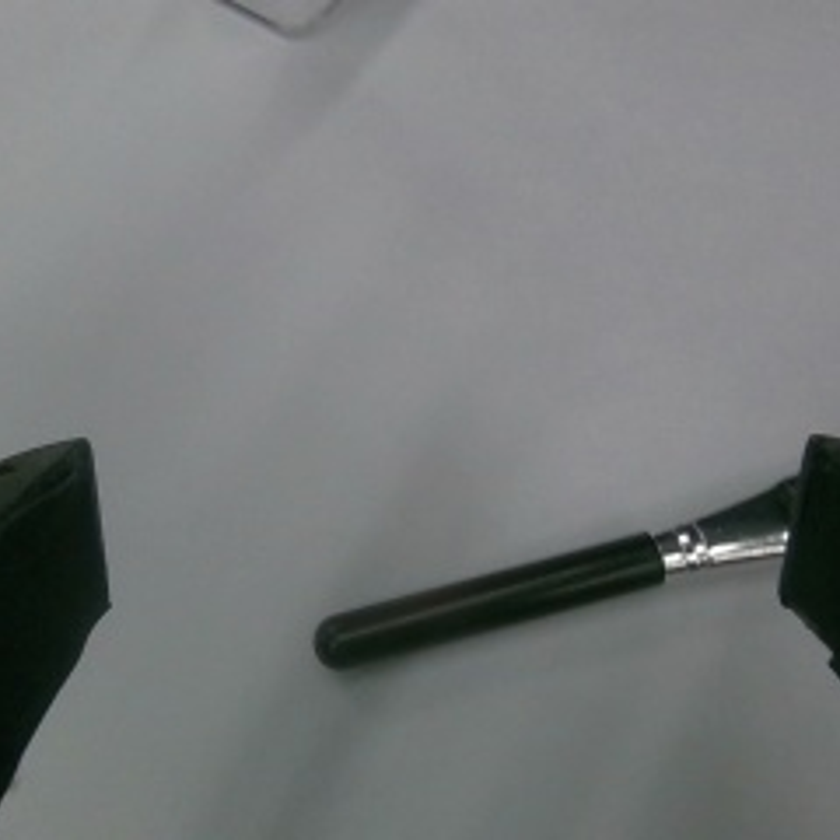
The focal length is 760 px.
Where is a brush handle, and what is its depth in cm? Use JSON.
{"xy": [530, 589], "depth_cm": 15.9}
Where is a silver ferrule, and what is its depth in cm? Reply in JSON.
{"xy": [736, 533], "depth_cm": 16.3}
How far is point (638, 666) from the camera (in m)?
0.161
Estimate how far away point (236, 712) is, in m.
0.165
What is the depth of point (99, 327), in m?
0.201
